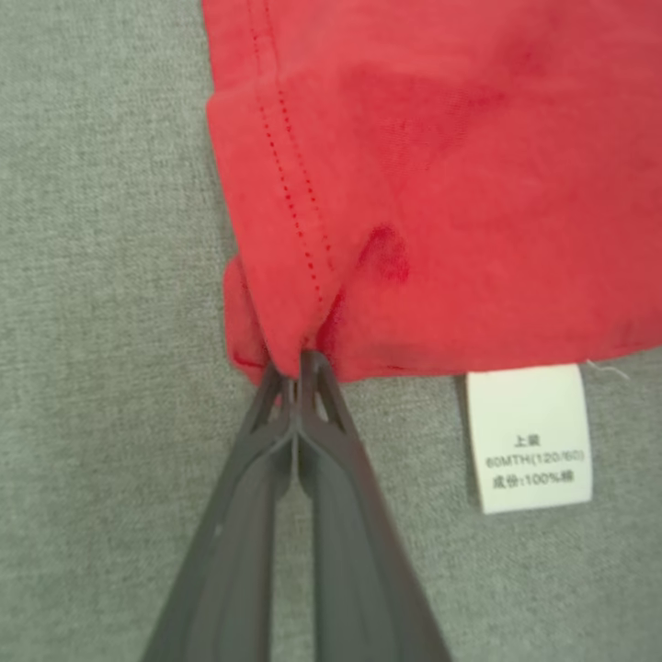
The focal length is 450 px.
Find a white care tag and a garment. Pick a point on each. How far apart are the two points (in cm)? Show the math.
White care tag: pixel (526, 403), depth ≈ 10.2 cm
Garment: pixel (551, 180), depth ≈ 11.3 cm
Difference across the image ≈ 5.6 cm
Depth difference = 11.3 − 10.2 = 1.1 cm
Total distance = √(difference across the image² + depth difference²) = √(5.6² + 1.1²) = 5.7 cm
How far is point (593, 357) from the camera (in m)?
0.106
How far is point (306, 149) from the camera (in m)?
0.097
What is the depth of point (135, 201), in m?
0.108
